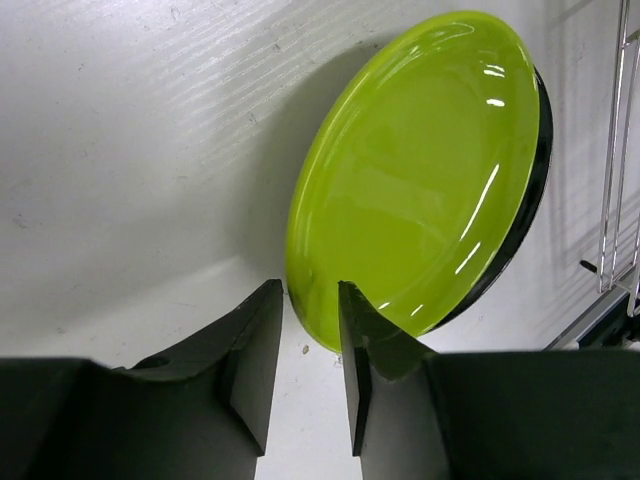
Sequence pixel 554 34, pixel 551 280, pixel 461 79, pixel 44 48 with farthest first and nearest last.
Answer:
pixel 551 280 > pixel 554 34 > pixel 461 79 > pixel 44 48

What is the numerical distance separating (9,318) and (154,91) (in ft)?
0.293

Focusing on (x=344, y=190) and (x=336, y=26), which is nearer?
(x=336, y=26)

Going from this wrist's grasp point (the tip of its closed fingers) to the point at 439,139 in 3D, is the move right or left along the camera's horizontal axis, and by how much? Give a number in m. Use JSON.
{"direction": "right", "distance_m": 0.060}

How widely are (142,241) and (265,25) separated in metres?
0.086

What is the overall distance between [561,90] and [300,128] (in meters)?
0.164

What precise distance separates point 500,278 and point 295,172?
7.21 inches

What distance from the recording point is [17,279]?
125 millimetres

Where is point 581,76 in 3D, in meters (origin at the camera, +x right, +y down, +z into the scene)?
(0.149, -0.097, 0.222)

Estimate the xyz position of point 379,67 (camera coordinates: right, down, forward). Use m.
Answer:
(0.022, -0.068, 0.150)

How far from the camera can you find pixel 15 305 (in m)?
0.128

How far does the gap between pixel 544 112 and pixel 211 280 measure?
187mm

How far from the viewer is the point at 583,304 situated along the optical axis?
0.364m

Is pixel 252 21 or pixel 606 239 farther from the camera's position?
pixel 606 239

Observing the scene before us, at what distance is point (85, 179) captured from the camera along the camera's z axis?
0.404ft

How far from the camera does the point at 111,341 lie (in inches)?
5.91

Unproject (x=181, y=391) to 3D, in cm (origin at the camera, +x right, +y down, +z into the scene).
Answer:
(-1.8, 1.8, 4.8)

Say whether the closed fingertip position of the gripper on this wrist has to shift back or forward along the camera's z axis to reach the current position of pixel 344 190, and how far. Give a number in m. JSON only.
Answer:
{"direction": "forward", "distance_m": 0.019}

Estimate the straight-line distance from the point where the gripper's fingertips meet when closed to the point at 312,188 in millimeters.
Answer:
41

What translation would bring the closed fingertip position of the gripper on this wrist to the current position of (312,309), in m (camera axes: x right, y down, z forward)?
(0.001, 0.013, 0.031)

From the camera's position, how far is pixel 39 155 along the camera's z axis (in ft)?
0.376

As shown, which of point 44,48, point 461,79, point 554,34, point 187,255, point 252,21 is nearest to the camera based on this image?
point 44,48

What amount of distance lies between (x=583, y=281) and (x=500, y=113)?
0.230 meters

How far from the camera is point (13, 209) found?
0.117m

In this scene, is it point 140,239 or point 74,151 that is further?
point 140,239

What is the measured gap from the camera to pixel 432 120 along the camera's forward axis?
17.6 centimetres

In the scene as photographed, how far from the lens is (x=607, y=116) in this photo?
252 millimetres
